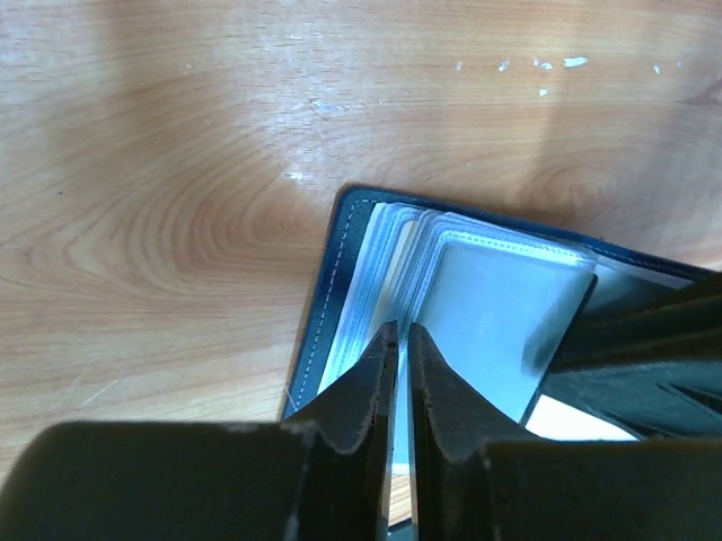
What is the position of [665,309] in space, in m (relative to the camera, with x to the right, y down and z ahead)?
(0.095, 0.012, 0.144)

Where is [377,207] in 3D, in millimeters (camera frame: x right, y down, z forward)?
(5, -18, 138)

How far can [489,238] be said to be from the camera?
14.5 centimetres

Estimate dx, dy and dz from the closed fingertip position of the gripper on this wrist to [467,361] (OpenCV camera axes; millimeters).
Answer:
(24, 12, 14)

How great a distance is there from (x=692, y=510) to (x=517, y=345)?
0.459ft

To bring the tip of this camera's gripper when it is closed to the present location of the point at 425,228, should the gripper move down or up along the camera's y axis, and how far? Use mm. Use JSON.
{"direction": "up", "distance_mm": 31}

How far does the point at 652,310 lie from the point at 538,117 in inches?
2.79

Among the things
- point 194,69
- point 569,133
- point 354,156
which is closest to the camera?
point 194,69

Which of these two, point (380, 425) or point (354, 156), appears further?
point (354, 156)

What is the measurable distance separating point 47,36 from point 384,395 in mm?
91

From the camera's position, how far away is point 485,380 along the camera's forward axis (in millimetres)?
167

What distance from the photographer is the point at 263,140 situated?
0.119 meters

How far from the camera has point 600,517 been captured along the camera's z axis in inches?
1.11

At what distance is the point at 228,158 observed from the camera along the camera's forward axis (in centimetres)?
11.8

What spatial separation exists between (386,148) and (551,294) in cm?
7.4

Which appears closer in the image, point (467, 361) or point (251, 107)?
point (251, 107)

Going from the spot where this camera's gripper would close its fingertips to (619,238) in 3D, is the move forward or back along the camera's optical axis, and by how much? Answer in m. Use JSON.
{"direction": "forward", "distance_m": 0.044}

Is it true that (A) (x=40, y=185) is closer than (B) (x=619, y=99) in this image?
Yes

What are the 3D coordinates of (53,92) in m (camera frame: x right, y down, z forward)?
(-0.059, -0.034, 0.099)

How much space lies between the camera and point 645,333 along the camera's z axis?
0.487 ft

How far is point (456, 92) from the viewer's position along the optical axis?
0.132 metres

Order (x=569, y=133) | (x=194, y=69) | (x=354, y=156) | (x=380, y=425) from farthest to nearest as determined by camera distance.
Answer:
(x=569, y=133) → (x=354, y=156) → (x=194, y=69) → (x=380, y=425)

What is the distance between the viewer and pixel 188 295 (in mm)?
132

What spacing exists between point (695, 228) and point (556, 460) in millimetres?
234

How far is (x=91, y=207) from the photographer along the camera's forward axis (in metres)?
0.112

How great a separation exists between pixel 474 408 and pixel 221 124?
82 mm

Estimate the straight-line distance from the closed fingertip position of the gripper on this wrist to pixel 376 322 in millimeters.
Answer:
9
